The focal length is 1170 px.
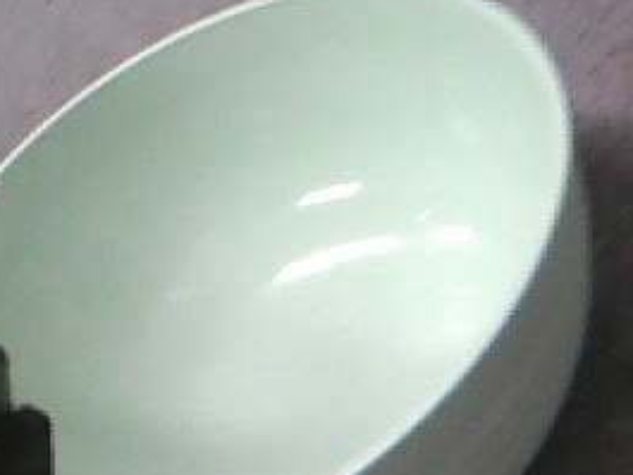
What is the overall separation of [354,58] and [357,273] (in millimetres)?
73

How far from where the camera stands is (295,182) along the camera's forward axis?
40.6 cm

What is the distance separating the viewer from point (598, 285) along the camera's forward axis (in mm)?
368

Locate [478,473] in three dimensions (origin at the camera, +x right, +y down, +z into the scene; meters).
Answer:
(0.037, 0.053, 0.270)

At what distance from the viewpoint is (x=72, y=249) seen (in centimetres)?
38.7

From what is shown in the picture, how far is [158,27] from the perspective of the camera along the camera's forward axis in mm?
607

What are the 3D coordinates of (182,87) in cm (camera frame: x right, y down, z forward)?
(-4.5, -5.0, 39.2)

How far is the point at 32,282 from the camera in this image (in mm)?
378

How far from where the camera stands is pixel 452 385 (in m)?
0.24

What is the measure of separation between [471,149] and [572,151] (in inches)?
3.84

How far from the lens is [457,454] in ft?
0.84

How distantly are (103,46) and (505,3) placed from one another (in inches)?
9.14

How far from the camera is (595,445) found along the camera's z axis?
13.10 inches

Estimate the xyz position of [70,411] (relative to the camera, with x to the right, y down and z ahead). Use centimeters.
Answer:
(-7.3, 5.1, 37.0)

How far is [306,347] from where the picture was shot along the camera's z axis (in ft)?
1.29

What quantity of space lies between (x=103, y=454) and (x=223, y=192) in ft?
0.31

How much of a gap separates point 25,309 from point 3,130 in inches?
9.91

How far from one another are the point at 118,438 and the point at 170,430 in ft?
0.05
